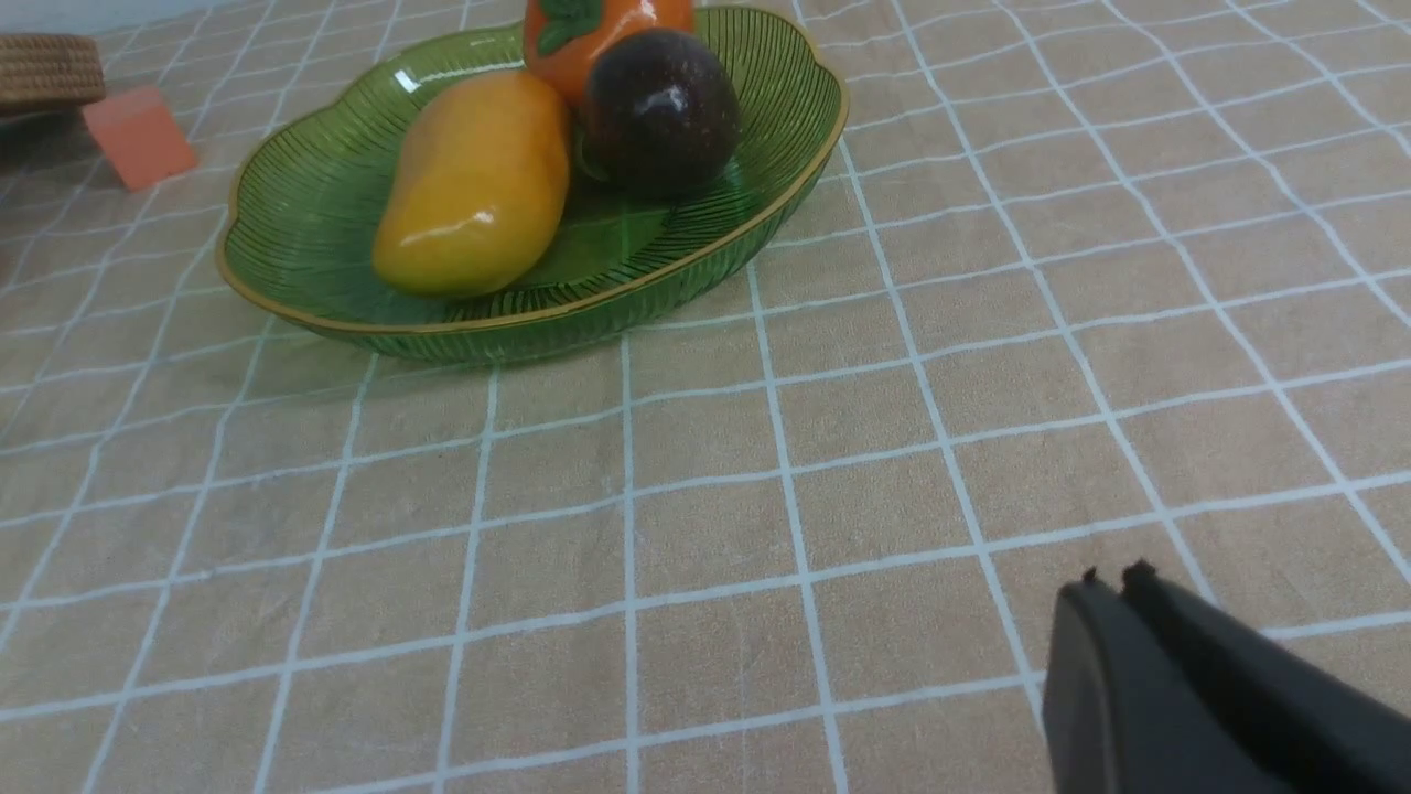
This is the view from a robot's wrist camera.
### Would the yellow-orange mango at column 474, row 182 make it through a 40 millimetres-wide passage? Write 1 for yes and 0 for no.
0

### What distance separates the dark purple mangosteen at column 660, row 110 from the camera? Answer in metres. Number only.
0.377

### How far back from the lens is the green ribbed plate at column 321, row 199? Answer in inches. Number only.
17.4

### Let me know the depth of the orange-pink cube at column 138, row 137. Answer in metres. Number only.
0.504

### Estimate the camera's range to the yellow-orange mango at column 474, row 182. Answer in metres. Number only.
0.360

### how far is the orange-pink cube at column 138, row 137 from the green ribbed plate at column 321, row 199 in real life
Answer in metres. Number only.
0.139

